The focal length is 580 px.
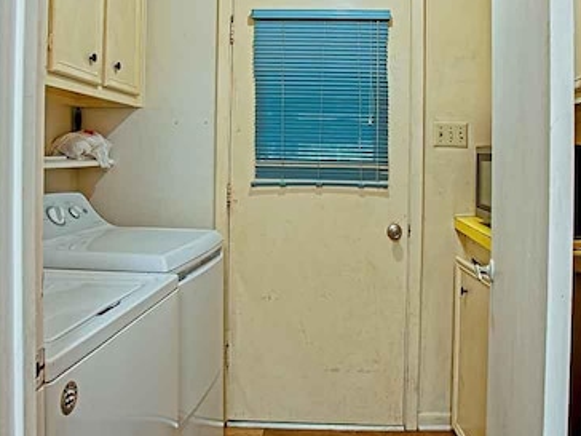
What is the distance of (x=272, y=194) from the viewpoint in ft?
8.64

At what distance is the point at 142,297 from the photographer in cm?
151

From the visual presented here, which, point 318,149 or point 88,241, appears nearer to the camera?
point 88,241

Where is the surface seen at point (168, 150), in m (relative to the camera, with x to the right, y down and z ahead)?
(-0.53, -0.30, 2.55)

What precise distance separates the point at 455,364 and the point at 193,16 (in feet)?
6.19

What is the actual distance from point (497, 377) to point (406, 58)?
1573 mm

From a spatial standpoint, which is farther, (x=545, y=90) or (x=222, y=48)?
(x=222, y=48)

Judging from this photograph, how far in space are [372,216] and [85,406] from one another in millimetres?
1658

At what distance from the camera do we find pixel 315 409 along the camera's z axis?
2.72 metres

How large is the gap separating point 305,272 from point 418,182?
65 centimetres

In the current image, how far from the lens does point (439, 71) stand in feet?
8.29

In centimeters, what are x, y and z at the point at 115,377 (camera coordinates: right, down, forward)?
(-38, 35, 133)

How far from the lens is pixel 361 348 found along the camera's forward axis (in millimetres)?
2675

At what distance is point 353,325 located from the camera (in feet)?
8.75

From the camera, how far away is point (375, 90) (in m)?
2.53

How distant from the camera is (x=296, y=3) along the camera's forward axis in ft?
8.34

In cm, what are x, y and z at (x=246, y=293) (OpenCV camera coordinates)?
(-20, 33, 268)

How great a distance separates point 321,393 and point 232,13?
5.76 ft

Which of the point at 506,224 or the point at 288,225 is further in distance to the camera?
the point at 288,225

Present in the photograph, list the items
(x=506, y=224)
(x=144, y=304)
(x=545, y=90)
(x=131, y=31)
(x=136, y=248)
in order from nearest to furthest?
(x=545, y=90) < (x=506, y=224) < (x=144, y=304) < (x=136, y=248) < (x=131, y=31)

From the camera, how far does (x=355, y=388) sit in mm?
2694

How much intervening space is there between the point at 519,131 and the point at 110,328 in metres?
0.95

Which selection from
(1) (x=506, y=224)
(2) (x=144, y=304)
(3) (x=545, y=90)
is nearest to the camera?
(3) (x=545, y=90)
